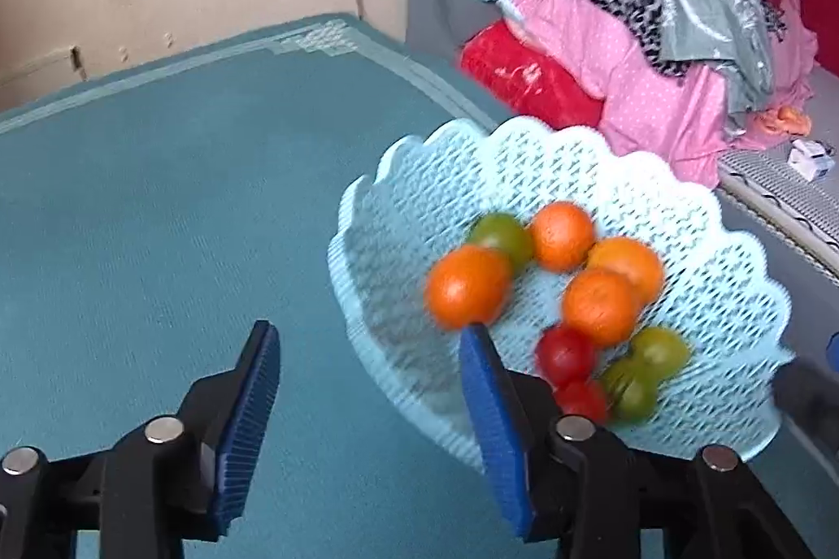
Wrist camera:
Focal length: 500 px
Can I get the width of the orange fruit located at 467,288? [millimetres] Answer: Roughly 36 mm.
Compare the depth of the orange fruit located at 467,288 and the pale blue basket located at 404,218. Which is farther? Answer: The pale blue basket.
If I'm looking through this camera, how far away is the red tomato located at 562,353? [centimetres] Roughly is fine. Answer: Roughly 19 cm.
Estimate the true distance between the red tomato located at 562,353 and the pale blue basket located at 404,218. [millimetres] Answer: Roughly 97 mm.
